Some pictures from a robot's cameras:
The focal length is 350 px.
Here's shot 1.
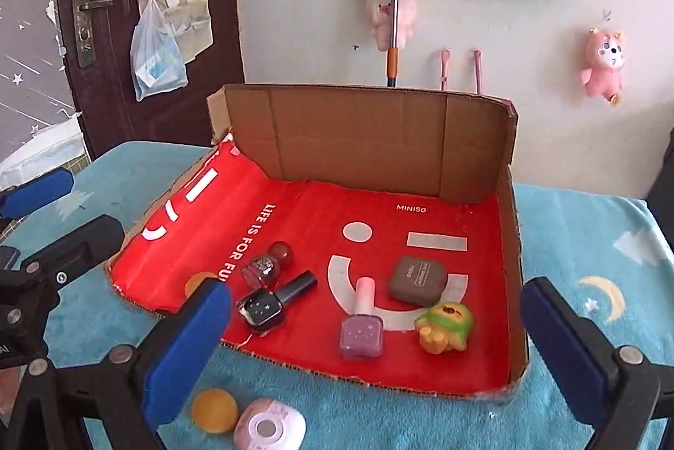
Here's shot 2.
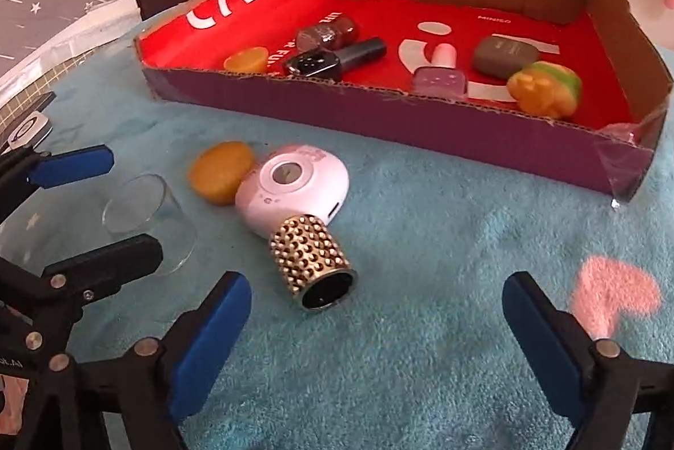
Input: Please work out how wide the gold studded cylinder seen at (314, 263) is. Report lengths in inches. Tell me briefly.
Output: Best guess: 0.9 inches.
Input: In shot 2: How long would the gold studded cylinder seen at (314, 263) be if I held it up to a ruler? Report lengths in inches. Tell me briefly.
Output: Best guess, 1.4 inches.
